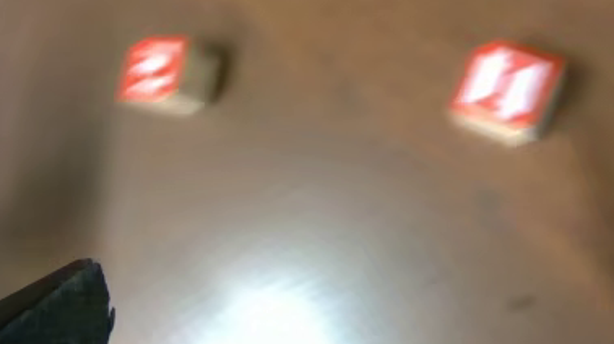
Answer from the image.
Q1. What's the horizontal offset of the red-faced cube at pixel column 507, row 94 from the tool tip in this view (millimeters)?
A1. About 58mm right.

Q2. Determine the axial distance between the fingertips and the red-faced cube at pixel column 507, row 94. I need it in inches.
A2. The red-faced cube at pixel column 507, row 94: 4.6in.

